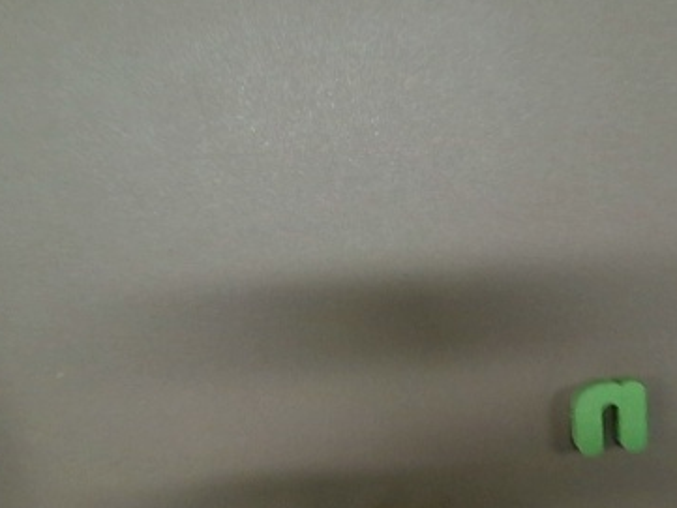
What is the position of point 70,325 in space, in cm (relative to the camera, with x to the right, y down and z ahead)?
(-8.9, 2.4, 24.4)

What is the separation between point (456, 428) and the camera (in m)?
0.240

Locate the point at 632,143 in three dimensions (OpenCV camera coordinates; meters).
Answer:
(0.094, -0.035, 0.231)

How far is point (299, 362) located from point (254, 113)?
3.23 inches

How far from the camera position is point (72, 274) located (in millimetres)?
243

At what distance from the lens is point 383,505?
0.244 m

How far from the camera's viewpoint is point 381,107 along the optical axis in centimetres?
23.4

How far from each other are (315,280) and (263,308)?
0.020 m

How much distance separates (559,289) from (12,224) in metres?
0.180

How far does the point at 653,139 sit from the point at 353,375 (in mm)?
123

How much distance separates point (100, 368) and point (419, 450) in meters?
0.111

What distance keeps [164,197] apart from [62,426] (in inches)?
3.37

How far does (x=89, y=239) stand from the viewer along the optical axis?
0.242 metres

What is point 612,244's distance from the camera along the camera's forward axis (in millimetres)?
234

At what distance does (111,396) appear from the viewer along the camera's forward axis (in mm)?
245

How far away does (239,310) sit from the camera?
0.241 meters

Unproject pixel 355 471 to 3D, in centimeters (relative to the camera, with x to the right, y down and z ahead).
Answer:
(0.6, 7.4, 24.3)

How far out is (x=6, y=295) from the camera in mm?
244
